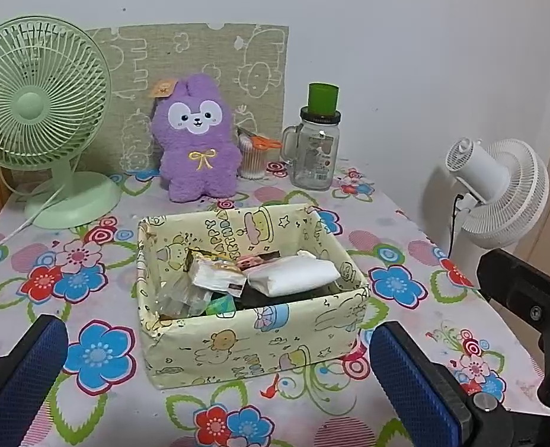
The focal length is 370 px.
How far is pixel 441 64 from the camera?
0.77 meters

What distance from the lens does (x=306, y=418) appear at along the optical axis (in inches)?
11.73

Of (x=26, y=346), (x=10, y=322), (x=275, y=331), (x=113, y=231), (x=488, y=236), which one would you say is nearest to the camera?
(x=26, y=346)

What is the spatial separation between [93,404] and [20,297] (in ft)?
0.62

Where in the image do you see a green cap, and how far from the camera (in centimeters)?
(323, 99), 58.8 centimeters

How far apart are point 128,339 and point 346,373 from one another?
0.749 ft

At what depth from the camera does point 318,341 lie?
321 mm

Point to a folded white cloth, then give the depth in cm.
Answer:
[294,274], 32.2 cm

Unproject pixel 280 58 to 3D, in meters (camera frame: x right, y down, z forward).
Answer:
(0.018, -0.317, 0.654)

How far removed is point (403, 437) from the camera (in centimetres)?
28.3

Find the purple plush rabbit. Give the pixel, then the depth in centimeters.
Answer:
(195, 144), 56.9 centimeters

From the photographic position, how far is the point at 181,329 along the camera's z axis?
0.829 ft

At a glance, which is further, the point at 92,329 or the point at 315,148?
the point at 315,148

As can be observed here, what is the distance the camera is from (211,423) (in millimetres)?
284

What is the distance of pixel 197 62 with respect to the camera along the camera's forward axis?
0.61m

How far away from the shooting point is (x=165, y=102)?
1.887 ft

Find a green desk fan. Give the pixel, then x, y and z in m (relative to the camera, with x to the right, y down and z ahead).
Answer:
(35, 108), at (-0.285, -0.140, 0.355)

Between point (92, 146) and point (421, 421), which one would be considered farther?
point (92, 146)

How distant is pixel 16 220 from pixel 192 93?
37.7cm

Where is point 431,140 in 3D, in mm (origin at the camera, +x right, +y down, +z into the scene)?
(418, -210, 880)

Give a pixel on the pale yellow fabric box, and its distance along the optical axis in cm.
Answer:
(252, 337), 28.0 cm

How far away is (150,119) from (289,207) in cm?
37.7

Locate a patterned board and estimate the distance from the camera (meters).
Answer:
(189,67), 0.609 meters
